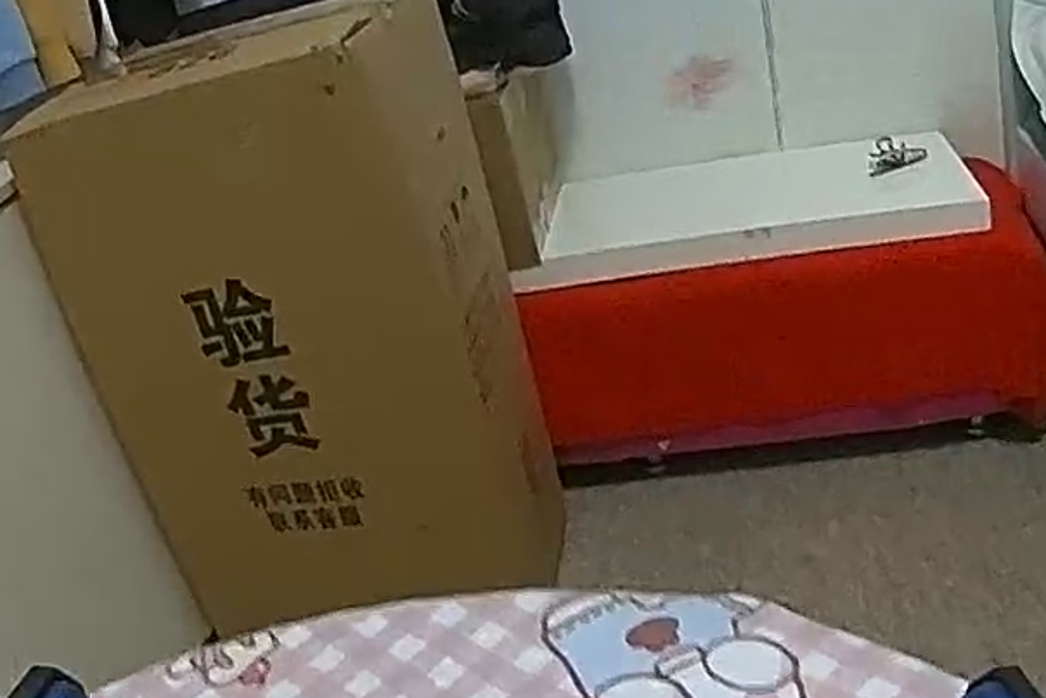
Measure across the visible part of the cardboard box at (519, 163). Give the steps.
Real size ≈ 26.7 cm
Endpoints: (501, 73), (538, 258)
Size in pixels = √((538 − 501)² + (258 − 73)²) = 189 px
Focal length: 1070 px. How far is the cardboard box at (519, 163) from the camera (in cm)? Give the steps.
Depth = focal length × real size ÷ size in pixels = 1070 × 26.7 ÷ 189 = 151.2 cm
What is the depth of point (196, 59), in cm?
111.9
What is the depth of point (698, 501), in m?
1.585
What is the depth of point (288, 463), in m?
1.235
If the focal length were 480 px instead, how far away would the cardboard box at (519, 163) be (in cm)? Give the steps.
Depth = focal length × real size ÷ size in pixels = 480 × 26.7 ÷ 189 = 67.8 cm
